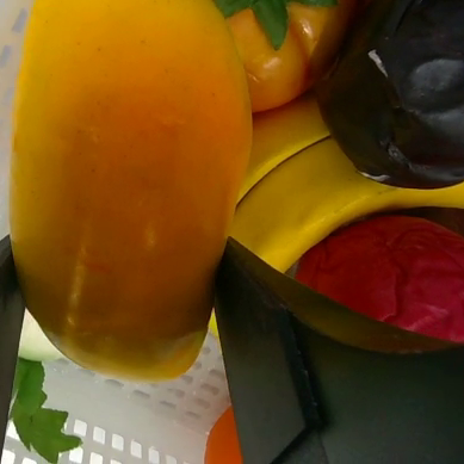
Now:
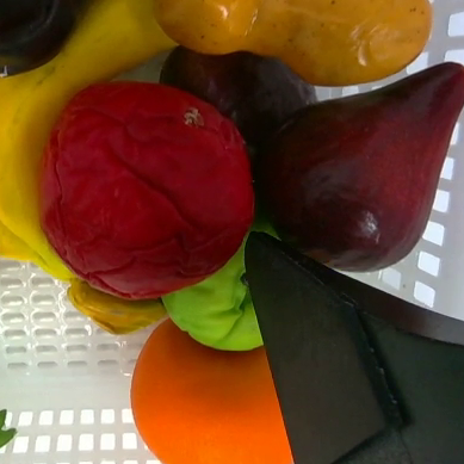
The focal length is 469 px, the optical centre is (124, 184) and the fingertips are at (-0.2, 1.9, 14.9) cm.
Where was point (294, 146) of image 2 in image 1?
out of view
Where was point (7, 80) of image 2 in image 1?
[358, 177]
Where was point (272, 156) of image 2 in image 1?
out of view
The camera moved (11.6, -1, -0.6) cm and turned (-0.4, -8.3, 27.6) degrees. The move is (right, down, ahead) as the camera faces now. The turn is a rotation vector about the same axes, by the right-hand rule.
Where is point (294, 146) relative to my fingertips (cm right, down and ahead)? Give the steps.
Same point in image 1: out of view, so can't triangulate
Estimated depth ≈ 13.5 cm
Right of the camera = (x − centre x) × depth / focal length = (294 − 124) × 13.5 / 469 = 4.9 cm
Down from the camera = (y − centre y) × depth / focal length = (146 − 184) × 13.5 / 469 = -1.1 cm
From the fingertips = (right, down, depth) − fingertips = (4.9, -1.1, 13.5) − (-0.2, 1.9, 14.9) = (5.1, -3.0, -1.4) cm
Between the fingers? no
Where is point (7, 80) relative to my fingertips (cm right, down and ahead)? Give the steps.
Same point in image 1: (358, 177)
Lens distortion: small
Without the rotation = (358, 177) rotated by (0.4, 8.3, -27.6) degrees = (413, 39)
Parallax in x = 413 − 7 = 406 px
Pixels from centre = 413 − 124 = 289 px
Depth = (focal length × move right − pixels from centre × move ahead) / parallax = (469 × 11.6 − 289 × (-0.6)) / 406 = (5440.4 − (-173.4)) / 406 = 5613.8 / 406 = 13.8 cm
Right of the camera = (x − centre x) × depth / focal length = (7 − 124) × 13.8 / 469 = -3.4 cm
Down from the camera = (y − centre y) × depth / focal length = (80 − 184) × 13.8 / 469 = -3.1 cm
From the fingertips = (right, down, depth) − fingertips = (-3.4, -3.1, 13.8) − (-0.2, 1.9, 14.9) = (-3.2, -5.0, -1.1) cm
Between the fingers? no
